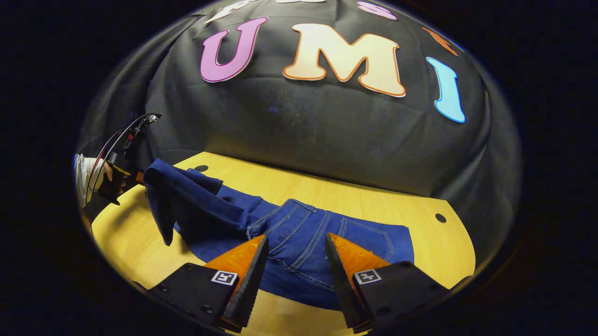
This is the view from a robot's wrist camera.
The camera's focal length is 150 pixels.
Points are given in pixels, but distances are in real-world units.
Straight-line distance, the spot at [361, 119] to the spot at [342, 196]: 260 mm.
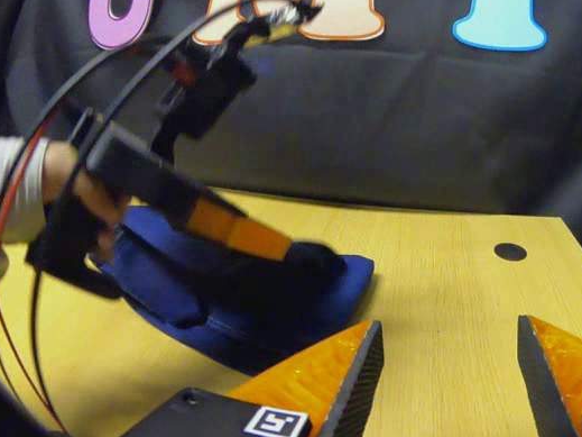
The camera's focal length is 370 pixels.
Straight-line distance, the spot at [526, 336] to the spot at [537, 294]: 368 mm.
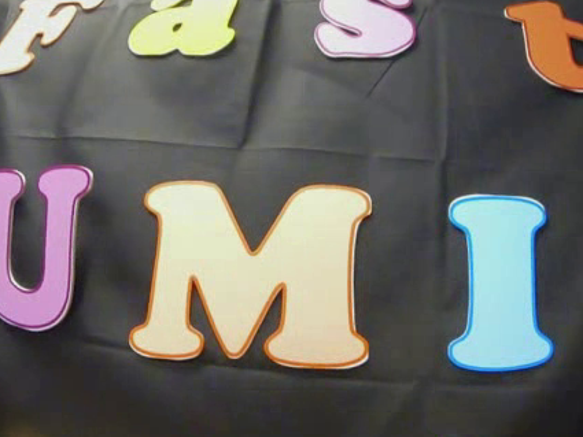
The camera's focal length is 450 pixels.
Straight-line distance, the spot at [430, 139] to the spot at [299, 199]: 239 mm.
